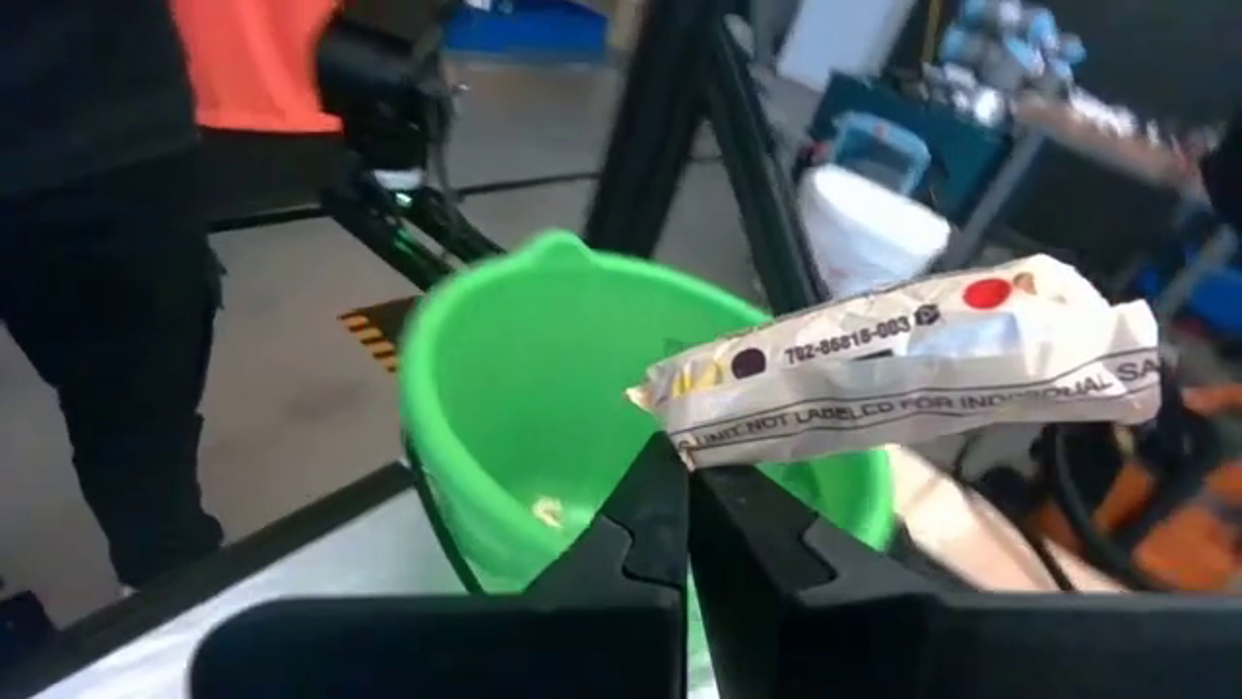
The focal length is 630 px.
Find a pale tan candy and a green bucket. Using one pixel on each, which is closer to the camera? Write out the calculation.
Pale tan candy: at (903, 369), depth ≈ 8.5 cm
Green bucket: at (583, 389), depth ≈ 28.9 cm
Depths: 8.5 < 28.9
Answer: pale tan candy
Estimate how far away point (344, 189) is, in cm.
47.9
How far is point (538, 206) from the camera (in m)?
2.45
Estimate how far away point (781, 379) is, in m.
0.09
